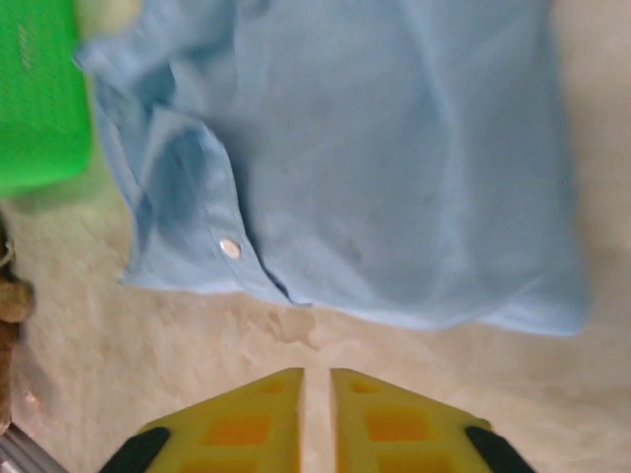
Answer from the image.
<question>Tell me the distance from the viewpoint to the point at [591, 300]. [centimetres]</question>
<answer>That's 16.9 centimetres.</answer>
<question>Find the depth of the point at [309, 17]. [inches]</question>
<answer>7.4 inches, roughly.</answer>
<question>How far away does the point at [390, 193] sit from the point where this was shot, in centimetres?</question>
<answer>Estimated at 16.0 centimetres.</answer>
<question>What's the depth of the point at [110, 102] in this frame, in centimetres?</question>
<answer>25.3 centimetres from the camera.</answer>
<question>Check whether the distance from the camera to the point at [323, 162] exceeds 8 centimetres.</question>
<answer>yes</answer>
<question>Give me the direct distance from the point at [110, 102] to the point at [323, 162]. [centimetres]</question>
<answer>Best guess: 17.2 centimetres.</answer>
